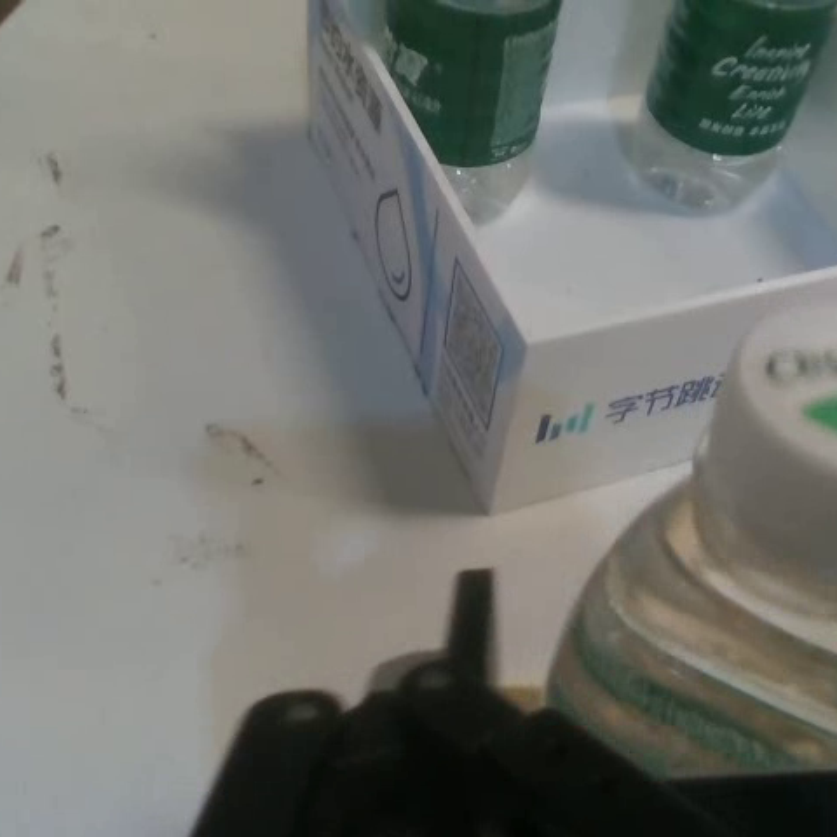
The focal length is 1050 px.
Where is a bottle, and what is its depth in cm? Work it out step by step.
Position in the image: (734, 68)
Opposite edges: (657, 63), (794, 115)
Size in pixels = √((794 - 657)² + (115 - 63)²) = 147 px
Real size ≈ 5.6 cm
Distance = focal length · real size / size in pixels = 1050 · 5.6 / 147 = 40.0 cm
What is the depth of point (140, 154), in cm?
40.8
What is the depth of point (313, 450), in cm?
33.2
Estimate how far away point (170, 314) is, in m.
0.358
